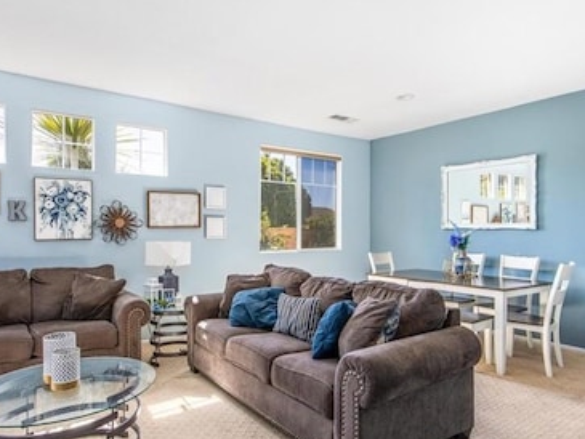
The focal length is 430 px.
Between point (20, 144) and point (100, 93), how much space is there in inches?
36.6

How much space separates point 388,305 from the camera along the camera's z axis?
7.93 feet

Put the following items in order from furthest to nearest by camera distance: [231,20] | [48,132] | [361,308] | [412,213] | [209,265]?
[412,213]
[209,265]
[48,132]
[231,20]
[361,308]

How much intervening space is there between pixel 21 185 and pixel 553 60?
4.80m

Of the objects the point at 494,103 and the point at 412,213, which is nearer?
the point at 494,103

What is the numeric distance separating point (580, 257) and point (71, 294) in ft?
16.3

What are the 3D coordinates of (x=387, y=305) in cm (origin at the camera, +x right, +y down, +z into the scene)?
(55, 50, 242)

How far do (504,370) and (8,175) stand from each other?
15.6ft

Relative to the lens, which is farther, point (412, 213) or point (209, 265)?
point (412, 213)

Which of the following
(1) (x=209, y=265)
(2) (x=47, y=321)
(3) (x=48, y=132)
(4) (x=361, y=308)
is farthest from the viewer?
(1) (x=209, y=265)

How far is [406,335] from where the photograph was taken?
241cm

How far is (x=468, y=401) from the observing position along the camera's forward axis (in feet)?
8.03

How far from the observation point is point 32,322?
3.56 m

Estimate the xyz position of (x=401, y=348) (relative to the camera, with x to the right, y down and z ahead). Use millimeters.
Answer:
(557, 664, 2126)

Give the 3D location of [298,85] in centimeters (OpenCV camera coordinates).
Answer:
(7, -129, 430)

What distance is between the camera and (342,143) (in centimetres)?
655

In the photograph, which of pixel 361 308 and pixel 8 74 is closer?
pixel 361 308

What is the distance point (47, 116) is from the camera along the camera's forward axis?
4.23 meters

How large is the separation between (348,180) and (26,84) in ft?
13.9

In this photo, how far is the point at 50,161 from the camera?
4219 millimetres

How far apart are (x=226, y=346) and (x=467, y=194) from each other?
377cm

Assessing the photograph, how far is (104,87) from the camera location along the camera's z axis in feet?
14.4

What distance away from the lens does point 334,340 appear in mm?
2475
